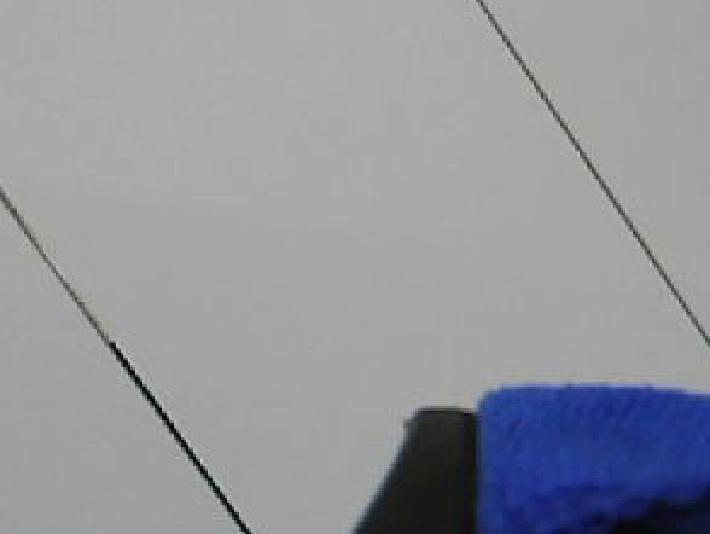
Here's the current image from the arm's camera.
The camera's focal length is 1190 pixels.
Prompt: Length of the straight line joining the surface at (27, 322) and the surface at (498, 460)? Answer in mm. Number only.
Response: 411

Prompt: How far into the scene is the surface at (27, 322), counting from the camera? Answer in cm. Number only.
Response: 48.9

